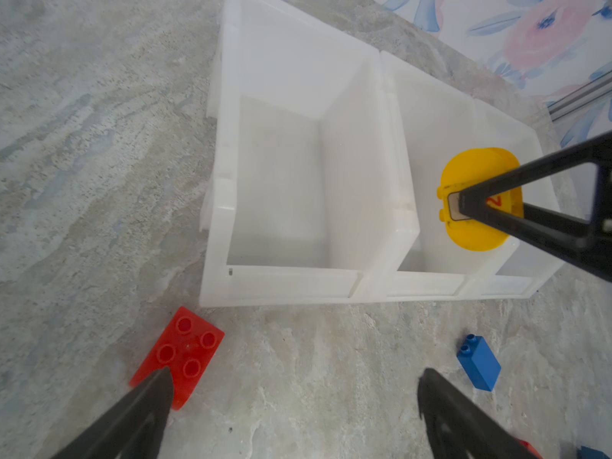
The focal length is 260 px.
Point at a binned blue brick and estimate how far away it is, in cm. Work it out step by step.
Location: (477, 359)
Opposite edges: (465, 371), (493, 354)
Apparent size = √((493 - 465)² + (371 - 354)²) = 33 px
Physical size ≈ 3.6 cm
Depth = focal length · physical size / apparent size = 260 · 3.6 / 33 = 28.4 cm
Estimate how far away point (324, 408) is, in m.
0.195
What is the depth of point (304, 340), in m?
0.202
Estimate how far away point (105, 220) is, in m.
0.165
